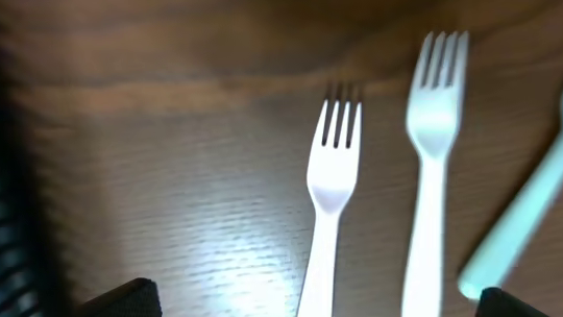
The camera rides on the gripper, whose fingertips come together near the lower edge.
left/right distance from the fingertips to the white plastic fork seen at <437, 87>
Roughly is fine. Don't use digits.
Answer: Two inches to the right
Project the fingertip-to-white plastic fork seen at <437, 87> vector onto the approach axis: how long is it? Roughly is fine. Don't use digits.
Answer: Four inches
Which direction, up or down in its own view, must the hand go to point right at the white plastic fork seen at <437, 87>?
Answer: Up
